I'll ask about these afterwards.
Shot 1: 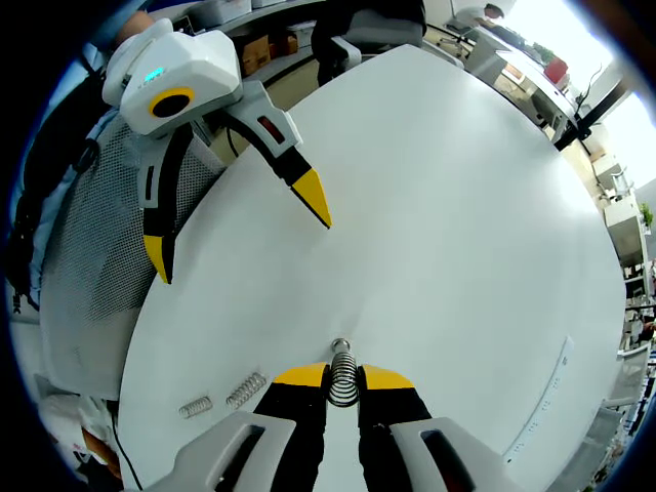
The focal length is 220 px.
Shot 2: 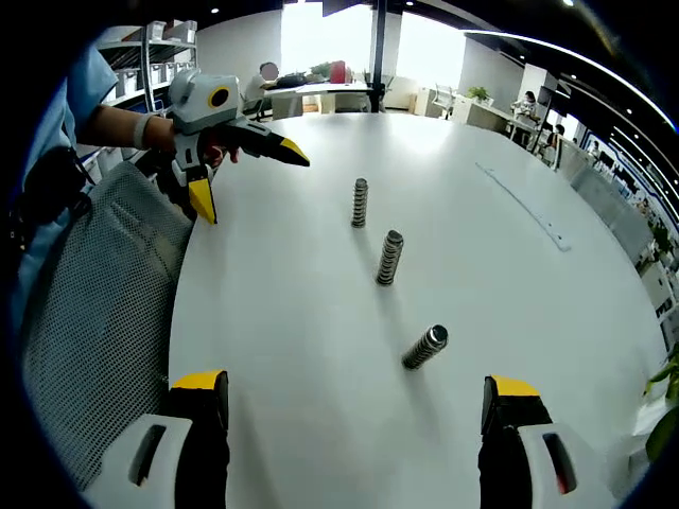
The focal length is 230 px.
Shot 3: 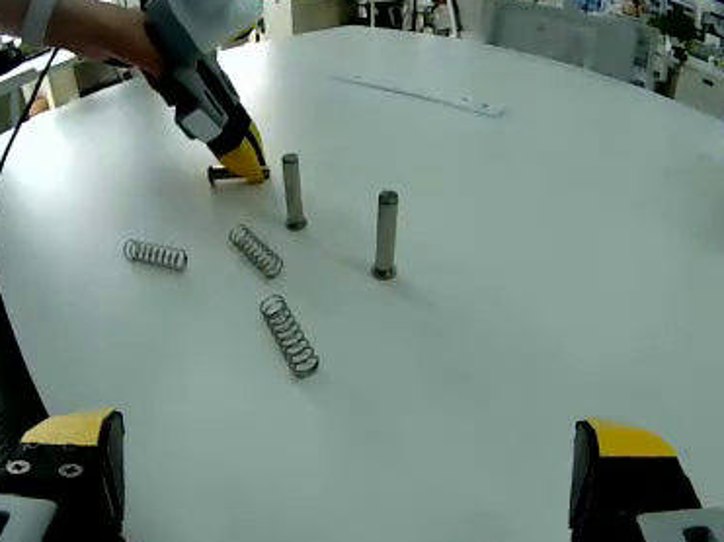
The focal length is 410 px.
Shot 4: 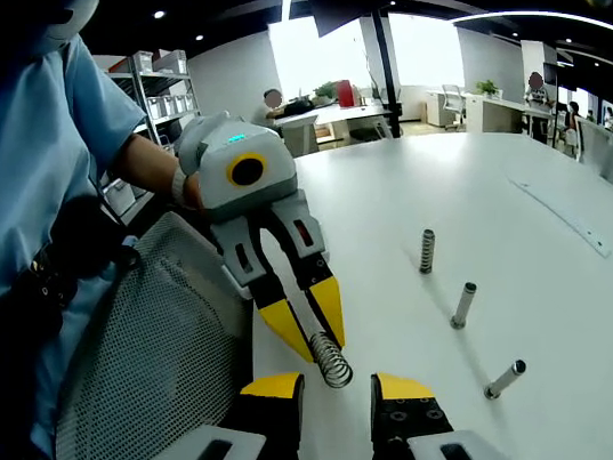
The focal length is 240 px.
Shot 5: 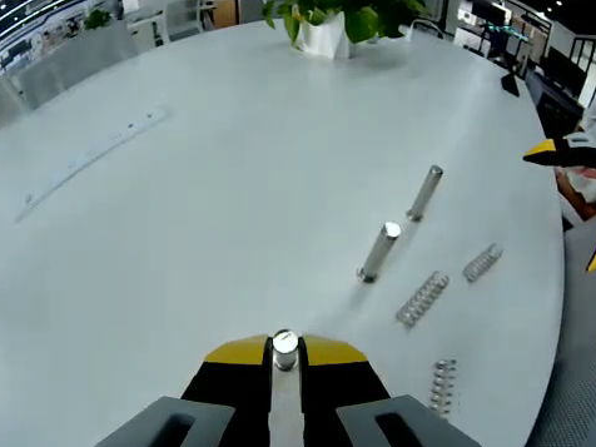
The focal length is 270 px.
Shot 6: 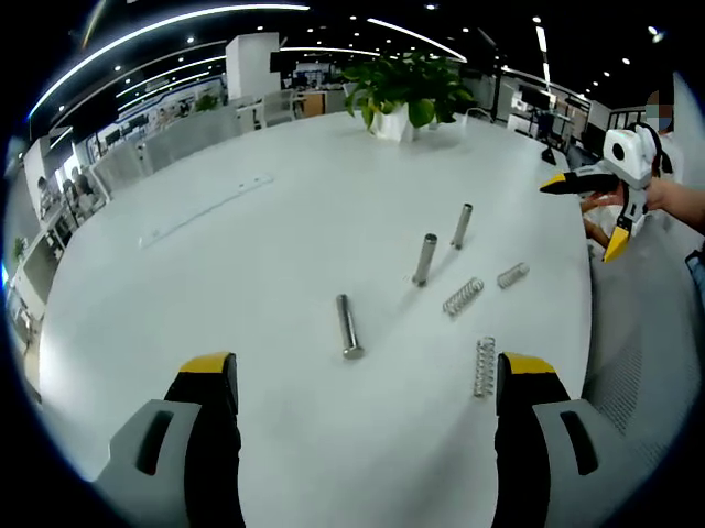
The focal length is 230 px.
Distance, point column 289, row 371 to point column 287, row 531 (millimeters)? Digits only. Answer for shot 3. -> 86
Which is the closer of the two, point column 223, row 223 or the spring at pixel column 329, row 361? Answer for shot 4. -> spring at pixel column 329, row 361
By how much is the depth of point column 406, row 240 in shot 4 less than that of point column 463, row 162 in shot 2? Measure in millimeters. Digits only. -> 97
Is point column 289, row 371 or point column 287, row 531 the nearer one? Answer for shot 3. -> point column 287, row 531
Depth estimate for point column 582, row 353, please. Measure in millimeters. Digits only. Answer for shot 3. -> 216
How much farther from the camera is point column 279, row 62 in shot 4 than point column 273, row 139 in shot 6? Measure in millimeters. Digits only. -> 2620
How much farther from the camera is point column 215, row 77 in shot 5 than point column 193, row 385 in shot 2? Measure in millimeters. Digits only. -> 370
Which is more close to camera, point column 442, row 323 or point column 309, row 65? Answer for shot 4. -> point column 442, row 323
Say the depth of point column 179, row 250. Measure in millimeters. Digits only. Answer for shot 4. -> 279
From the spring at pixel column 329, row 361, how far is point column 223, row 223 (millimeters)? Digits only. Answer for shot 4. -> 134
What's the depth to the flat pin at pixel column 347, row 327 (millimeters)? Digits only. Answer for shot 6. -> 185
